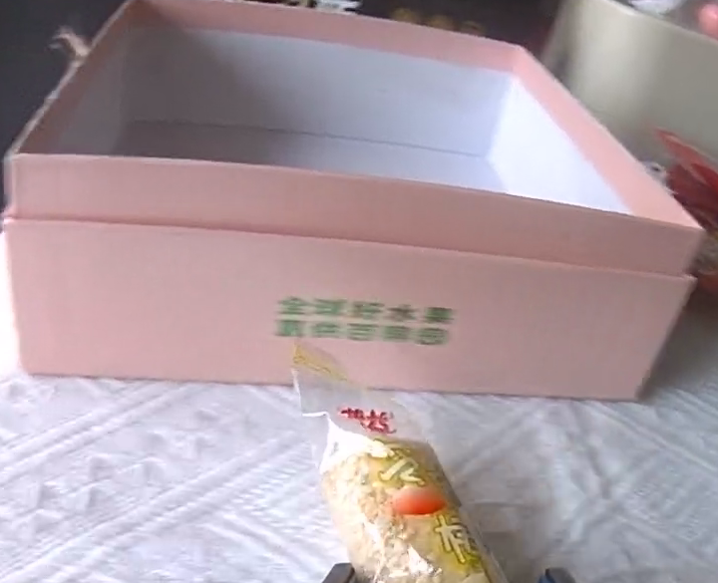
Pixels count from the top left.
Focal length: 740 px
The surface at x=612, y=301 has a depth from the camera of 21.4 cm.
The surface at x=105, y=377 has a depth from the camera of 20.7 cm.
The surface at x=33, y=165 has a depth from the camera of 17.0 cm.
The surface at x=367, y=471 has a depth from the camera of 14.8 cm.
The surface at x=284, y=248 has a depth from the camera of 19.1 cm.
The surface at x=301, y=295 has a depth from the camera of 19.9 cm.
